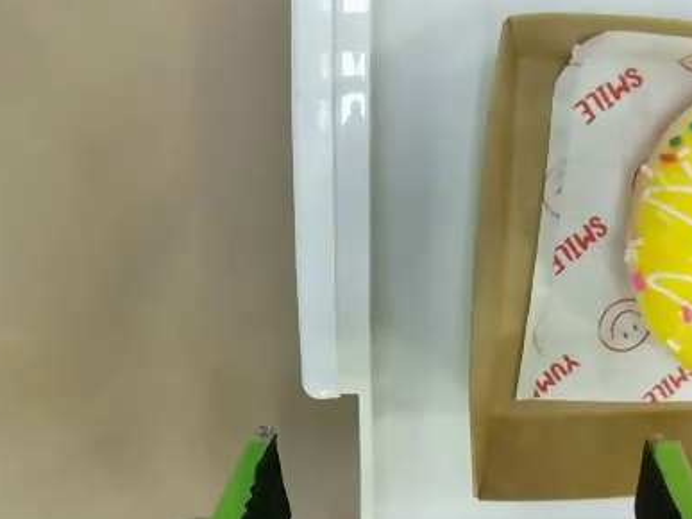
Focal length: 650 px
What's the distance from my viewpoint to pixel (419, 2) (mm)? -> Estimated at 161 mm.
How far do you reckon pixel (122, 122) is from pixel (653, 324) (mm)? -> Looks like 161 mm.
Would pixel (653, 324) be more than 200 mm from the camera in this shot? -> no
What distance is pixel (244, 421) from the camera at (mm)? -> That's 212 mm.
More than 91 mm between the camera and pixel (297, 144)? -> yes
